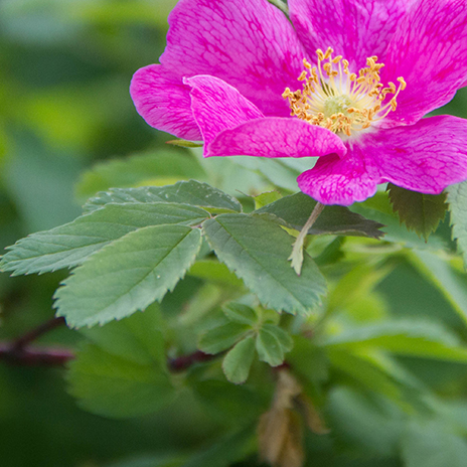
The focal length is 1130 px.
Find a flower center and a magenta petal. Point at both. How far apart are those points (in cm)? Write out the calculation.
Flower center: pixel (342, 94), depth ≈ 14.3 cm
Magenta petal: pixel (403, 159), depth ≈ 12.8 cm
Difference in the image plane ≈ 1.0 cm
Depth difference = 14.3 - 12.8 = 1.5 cm
Straight-line distance = √(difference in the image plane² + depth difference²) = √(1.0² + 1.5²) = 1.8 cm
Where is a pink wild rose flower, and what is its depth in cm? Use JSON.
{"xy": [334, 76], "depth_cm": 14.3}
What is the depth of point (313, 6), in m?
0.14
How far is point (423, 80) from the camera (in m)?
0.14
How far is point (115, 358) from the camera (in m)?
0.15
